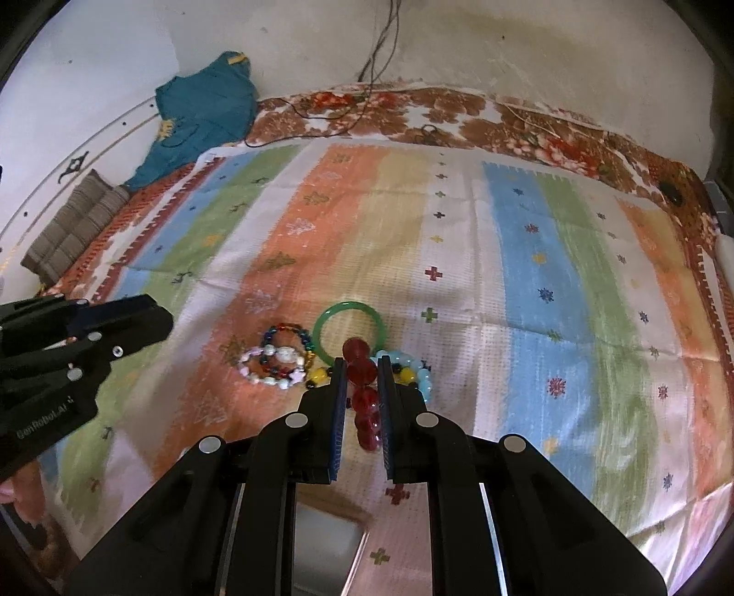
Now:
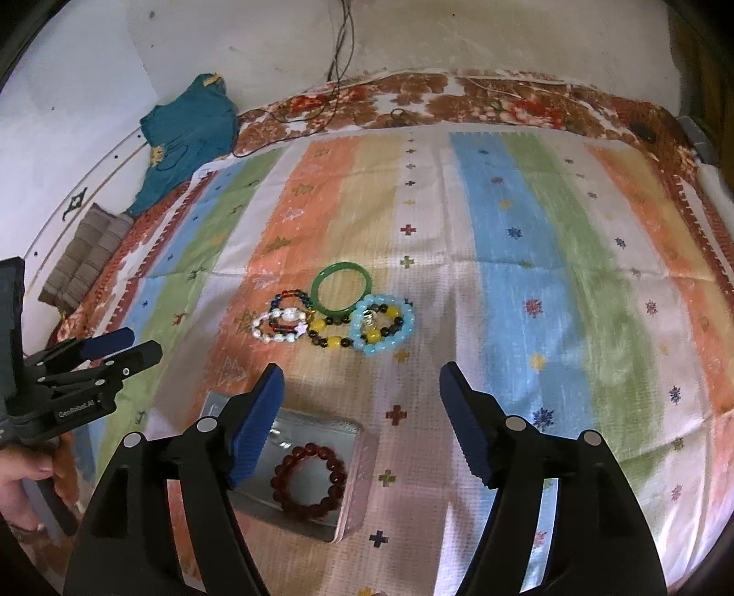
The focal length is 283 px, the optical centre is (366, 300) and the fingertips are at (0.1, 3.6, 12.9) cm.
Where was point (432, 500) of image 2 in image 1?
[427, 584]
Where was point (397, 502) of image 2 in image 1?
[389, 581]
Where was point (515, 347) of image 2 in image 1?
[532, 430]
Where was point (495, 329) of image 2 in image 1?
[515, 410]
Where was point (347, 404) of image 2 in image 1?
[342, 476]
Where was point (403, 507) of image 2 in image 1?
[395, 586]
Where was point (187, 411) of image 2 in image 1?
[158, 444]
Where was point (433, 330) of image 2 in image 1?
[450, 403]
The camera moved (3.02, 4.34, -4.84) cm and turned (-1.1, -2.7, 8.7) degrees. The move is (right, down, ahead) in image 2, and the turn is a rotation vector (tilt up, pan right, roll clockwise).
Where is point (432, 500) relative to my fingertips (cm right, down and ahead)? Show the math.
In image 1: (427, 584)
Lens distortion: too large to triangulate
Depth ≈ 17.6 cm
Right of the camera ≈ 5.2 cm
Down from the camera ≈ 15.7 cm
Offset = (right, down, depth) − fingertips = (5.2, 15.7, 17.6) − (0.1, 3.6, 12.9) = (5.1, 12.1, 4.7) cm
Between the fingers? no
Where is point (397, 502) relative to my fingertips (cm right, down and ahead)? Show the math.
In image 1: (389, 581)
Lens distortion: too large to triangulate
Depth ≈ 18.5 cm
Right of the camera ≈ 2.6 cm
Down from the camera ≈ 16.4 cm
Offset = (right, down, depth) − fingertips = (2.6, 16.4, 18.5) − (0.1, 3.6, 12.9) = (2.5, 12.8, 5.6) cm
Between the fingers? no
